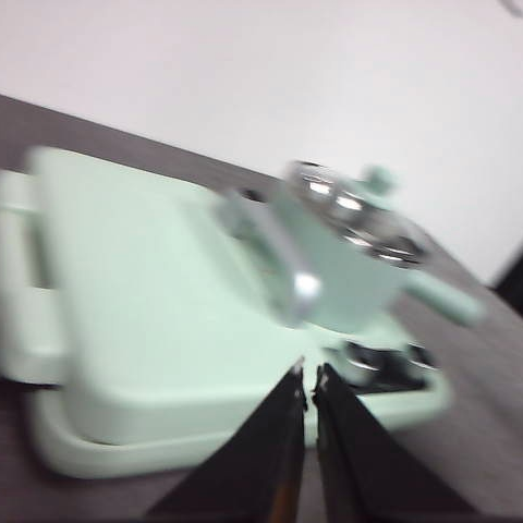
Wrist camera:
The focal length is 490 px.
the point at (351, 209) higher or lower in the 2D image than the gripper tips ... higher
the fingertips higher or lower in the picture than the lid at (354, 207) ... lower
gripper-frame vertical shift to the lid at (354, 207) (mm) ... down: 39
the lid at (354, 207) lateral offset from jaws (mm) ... right: 38
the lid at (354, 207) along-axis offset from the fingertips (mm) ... 329
